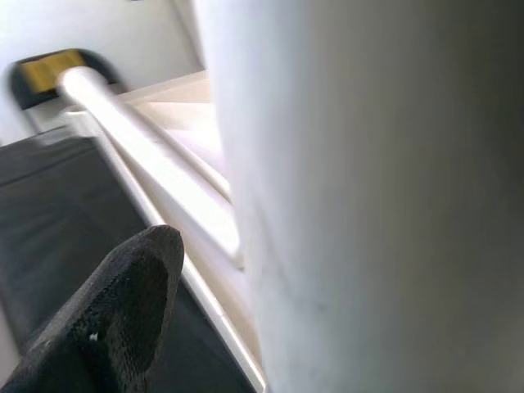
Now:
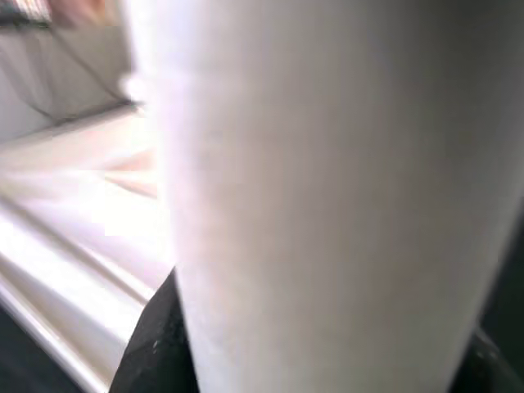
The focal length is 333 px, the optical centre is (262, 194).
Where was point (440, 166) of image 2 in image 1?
out of view
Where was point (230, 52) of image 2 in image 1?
out of view
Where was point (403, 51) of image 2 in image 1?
out of view
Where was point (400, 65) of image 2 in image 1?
out of view
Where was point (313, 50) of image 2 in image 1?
out of view
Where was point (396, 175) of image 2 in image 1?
out of view
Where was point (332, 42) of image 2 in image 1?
out of view
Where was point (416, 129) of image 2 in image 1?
out of view
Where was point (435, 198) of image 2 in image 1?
out of view
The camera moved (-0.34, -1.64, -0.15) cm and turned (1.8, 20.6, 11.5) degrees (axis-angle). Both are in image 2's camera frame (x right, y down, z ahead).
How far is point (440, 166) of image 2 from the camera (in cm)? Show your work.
In image 1: out of view, so can't triangulate
Estimated depth: about 6.6 cm
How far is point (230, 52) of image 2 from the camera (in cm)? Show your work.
In image 1: out of view, so can't triangulate
Estimated depth: about 10.1 cm
